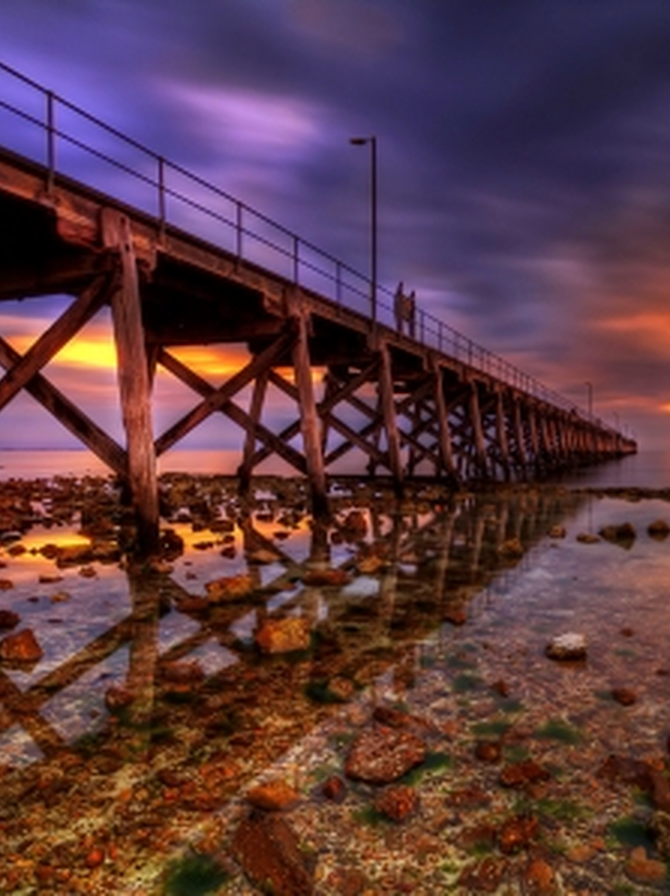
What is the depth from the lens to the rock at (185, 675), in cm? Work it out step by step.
Opposite edges: (158, 675), (205, 675)
Actual span across the line of sight ≈ 32.4 cm
Span in the image = 205 − 158 = 47 px
Focal length ≈ 610 px
Depth = focal length × actual span ÷ span in the image = 610 × 32.4 ÷ 47 = 420.5 cm
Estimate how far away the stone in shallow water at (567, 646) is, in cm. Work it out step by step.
Opposite edges: (546, 646), (588, 646)
Actual span across the line of sight ≈ 32.5 cm
Span in the image = 588 − 546 = 42 px
Depth = focal length × actual span ÷ span in the image = 610 × 32.5 ÷ 42 = 472.0 cm
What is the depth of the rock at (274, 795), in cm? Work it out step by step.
Opposite edges: (246, 796), (298, 796)
Actual span across the line of sight ≈ 23.4 cm
Span in the image = 298 − 246 = 52 px
Depth = focal length × actual span ÷ span in the image = 610 × 23.4 ÷ 52 = 274.5 cm
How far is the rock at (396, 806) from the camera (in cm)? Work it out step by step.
Opposite edges: (372, 803), (420, 803)
Actual span across the line of sight ≈ 21.0 cm
Span in the image = 420 − 372 = 48 px
Depth = focal length × actual span ÷ span in the image = 610 × 21.0 ÷ 48 = 266.9 cm
